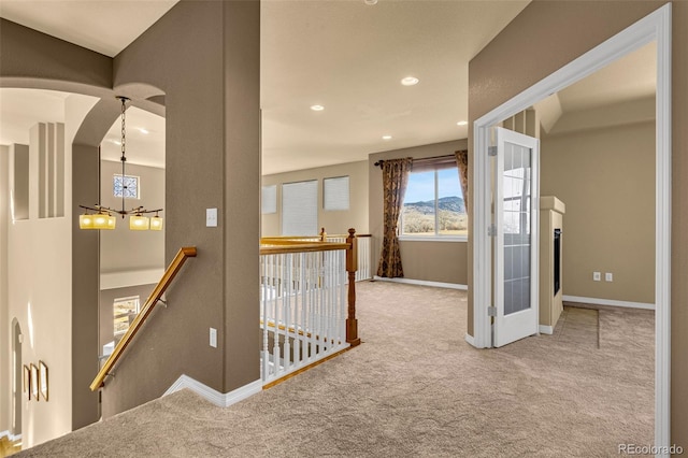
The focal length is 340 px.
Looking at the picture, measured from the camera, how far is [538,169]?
139 inches

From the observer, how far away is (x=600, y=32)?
1833 mm

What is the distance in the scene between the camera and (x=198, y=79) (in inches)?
90.4

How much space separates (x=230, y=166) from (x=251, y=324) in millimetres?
1038

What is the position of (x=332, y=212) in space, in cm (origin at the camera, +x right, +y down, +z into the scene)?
(-28, -41, 849)

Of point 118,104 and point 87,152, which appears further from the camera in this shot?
point 87,152

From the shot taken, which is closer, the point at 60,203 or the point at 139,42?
the point at 139,42

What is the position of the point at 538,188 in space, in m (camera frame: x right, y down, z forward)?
(1.99, -0.41, 3.52)

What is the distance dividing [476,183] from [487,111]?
2.04 ft

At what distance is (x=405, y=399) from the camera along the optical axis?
86.7 inches

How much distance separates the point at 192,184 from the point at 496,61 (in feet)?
8.52

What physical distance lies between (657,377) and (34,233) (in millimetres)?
7372

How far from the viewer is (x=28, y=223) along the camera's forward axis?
220 inches

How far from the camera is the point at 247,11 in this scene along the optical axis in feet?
7.41

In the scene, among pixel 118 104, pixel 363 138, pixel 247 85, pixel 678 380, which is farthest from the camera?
pixel 363 138

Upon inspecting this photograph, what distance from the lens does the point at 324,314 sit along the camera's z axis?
3031 millimetres

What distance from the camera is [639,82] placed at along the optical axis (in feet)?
12.5

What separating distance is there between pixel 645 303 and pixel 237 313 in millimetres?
5465

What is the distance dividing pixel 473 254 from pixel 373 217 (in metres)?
4.21

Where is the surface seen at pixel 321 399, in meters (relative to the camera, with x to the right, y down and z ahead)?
(-0.14, 1.10, 2.21)

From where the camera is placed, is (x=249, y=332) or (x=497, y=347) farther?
(x=497, y=347)

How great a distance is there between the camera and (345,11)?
2.48 meters

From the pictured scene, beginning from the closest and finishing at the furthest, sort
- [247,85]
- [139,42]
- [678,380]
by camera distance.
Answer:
[678,380] < [247,85] < [139,42]
